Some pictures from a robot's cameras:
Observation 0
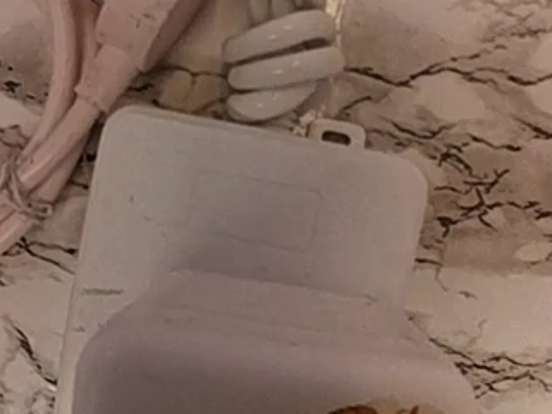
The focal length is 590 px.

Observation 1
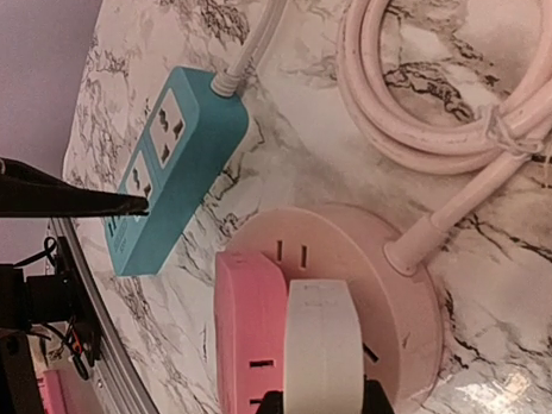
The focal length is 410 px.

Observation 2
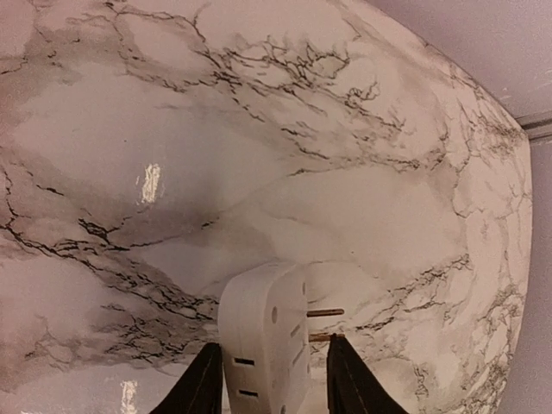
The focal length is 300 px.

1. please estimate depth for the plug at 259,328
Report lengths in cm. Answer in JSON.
{"value_cm": 8.5}
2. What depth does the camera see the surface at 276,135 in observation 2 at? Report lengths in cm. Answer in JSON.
{"value_cm": 14.4}
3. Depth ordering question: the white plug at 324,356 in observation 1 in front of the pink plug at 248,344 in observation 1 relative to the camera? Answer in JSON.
{"value": true}
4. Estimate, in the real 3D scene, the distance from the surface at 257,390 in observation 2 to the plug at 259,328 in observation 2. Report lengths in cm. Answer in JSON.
{"value_cm": 2.4}
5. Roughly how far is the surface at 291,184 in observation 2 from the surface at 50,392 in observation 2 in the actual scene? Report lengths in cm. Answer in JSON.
{"value_cm": 15.7}
